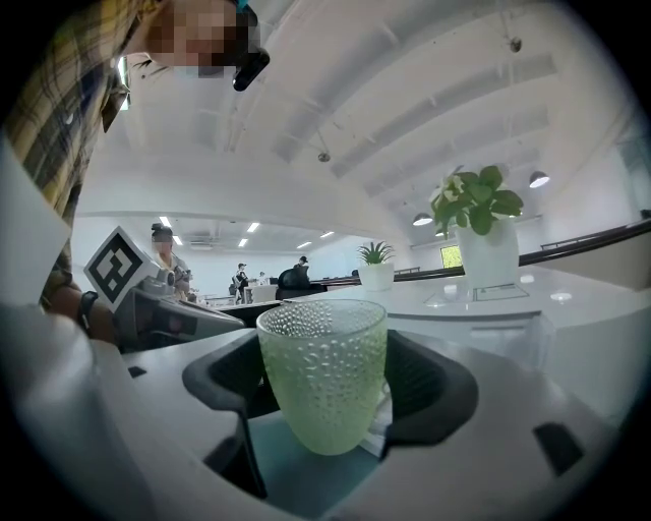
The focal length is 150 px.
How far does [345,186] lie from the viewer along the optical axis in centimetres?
386.6

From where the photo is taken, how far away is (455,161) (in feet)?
8.420

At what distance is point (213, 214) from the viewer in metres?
2.112

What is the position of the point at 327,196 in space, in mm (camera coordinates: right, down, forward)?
(15, -1420, 3489)

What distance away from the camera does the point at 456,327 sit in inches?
3.39

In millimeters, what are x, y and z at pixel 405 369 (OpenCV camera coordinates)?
(37, 53, 58)

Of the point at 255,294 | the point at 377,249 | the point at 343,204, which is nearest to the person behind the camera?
the point at 377,249

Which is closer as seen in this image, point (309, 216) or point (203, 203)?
point (203, 203)

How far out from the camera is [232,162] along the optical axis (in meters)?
2.298

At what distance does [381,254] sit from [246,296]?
1.787m

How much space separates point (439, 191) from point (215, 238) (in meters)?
5.905

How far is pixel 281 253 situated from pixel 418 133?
5.084 meters

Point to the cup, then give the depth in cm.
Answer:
[323, 382], 5.5 cm

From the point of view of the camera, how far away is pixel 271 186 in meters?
2.721

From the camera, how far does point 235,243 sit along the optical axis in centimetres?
487.2

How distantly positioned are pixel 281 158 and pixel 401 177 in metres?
2.939

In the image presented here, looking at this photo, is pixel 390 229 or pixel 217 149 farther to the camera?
pixel 390 229

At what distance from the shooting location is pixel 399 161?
3025 mm
